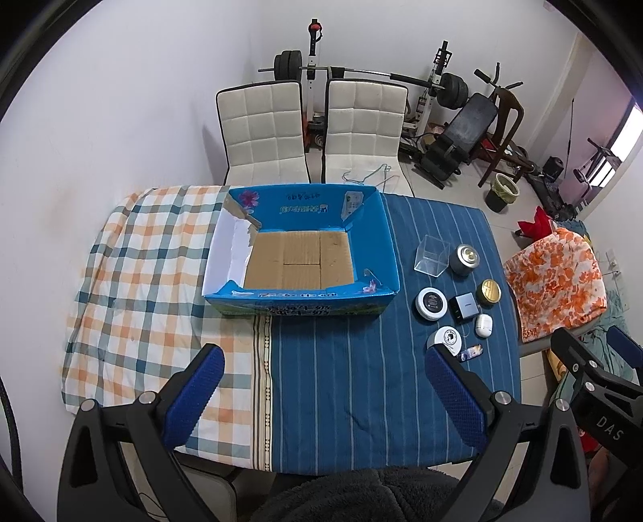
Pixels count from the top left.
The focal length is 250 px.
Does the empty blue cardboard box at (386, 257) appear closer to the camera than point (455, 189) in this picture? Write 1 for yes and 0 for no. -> 1
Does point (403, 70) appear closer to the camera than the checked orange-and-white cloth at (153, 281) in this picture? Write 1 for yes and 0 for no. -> 0
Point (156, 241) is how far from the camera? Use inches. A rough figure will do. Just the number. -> 21
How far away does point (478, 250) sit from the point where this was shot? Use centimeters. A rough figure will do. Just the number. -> 58
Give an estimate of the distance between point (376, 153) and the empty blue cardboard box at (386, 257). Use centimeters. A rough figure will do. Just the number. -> 95
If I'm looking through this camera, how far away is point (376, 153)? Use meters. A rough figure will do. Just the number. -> 1.16
